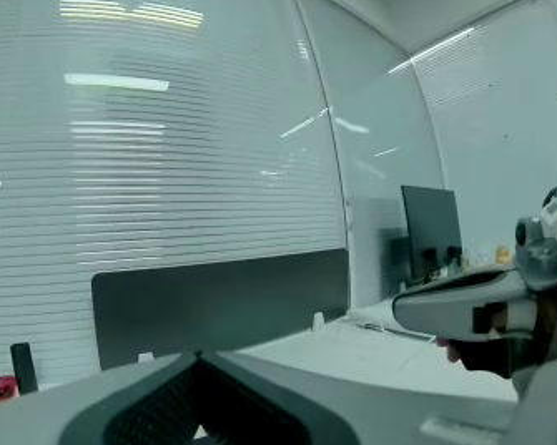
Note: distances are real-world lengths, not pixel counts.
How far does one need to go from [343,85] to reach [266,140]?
57.2 centimetres

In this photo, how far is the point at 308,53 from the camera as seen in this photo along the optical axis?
3.228 feet

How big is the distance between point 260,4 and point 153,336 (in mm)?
1246

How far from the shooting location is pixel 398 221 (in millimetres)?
1239

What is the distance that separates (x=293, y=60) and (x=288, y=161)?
0.442 m

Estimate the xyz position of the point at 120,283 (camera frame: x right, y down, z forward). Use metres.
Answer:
(-0.324, 0.131, 0.446)

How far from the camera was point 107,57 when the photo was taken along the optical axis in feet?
1.613

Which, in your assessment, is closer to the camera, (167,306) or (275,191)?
(167,306)

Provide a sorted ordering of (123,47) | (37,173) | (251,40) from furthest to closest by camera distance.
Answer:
(251,40) → (123,47) → (37,173)

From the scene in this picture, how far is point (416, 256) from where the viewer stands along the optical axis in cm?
100.1

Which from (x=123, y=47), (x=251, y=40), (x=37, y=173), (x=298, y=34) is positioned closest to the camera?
(x=37, y=173)

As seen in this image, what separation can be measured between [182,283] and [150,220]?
0.555ft

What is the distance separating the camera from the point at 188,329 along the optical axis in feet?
1.752

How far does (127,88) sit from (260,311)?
69.1 centimetres

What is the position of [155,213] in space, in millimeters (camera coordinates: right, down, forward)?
(-285, -24, 542)

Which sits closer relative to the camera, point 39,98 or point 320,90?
point 39,98

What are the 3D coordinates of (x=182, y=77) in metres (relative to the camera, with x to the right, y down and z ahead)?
(-0.246, -0.420, 0.622)

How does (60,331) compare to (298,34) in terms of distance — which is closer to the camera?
(60,331)

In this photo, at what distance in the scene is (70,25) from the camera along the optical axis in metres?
0.427

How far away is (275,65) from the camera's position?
853 millimetres

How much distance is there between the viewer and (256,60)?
803 mm

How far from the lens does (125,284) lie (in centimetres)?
45.2

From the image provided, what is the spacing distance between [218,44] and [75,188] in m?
0.643
